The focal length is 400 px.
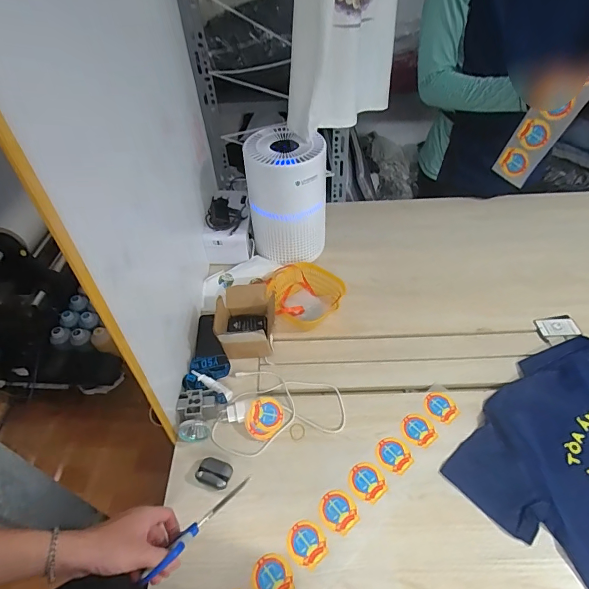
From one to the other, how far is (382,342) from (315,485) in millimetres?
361

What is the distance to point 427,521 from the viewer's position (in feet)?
2.213

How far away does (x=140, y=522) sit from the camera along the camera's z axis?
521 millimetres

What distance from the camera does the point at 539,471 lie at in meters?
0.716

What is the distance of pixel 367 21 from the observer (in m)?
0.986

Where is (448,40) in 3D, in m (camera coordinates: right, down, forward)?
(0.411, -0.678, 1.058)

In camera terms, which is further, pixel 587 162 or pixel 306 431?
pixel 587 162

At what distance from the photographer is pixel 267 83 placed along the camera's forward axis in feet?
3.453

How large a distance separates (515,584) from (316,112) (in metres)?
0.955

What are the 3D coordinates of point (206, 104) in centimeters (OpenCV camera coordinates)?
(-24.1, -52.0, 108.6)

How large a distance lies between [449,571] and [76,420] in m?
1.602

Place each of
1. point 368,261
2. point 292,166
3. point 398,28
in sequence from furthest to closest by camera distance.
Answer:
point 398,28 > point 368,261 > point 292,166

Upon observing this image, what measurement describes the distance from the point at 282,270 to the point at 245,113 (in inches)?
18.34

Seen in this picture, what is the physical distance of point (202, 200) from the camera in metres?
1.209

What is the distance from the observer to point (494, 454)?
737 millimetres

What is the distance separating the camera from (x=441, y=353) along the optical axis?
902 mm

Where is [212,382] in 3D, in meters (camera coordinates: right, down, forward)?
(-0.174, 0.186, 0.836)

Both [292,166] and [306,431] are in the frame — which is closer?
[306,431]

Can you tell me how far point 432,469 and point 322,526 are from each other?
0.740 ft

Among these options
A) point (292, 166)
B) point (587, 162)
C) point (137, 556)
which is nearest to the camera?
point (137, 556)

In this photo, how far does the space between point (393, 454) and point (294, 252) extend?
56.1 cm

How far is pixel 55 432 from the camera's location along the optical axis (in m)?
1.686
